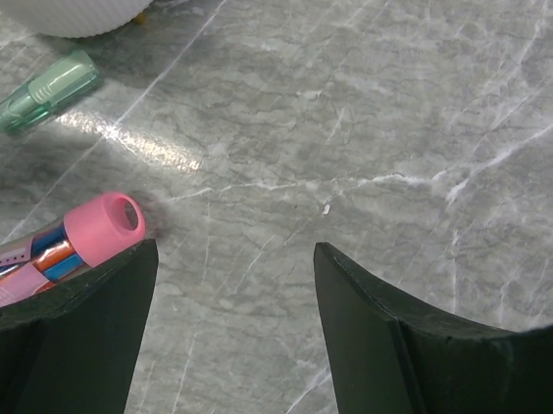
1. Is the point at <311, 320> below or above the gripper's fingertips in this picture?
below
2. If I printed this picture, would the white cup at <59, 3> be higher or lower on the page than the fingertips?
higher
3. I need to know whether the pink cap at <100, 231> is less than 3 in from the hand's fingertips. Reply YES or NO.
NO
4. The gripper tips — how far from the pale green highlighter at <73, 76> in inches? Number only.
7.9
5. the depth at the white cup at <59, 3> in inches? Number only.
8.7
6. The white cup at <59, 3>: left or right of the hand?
left
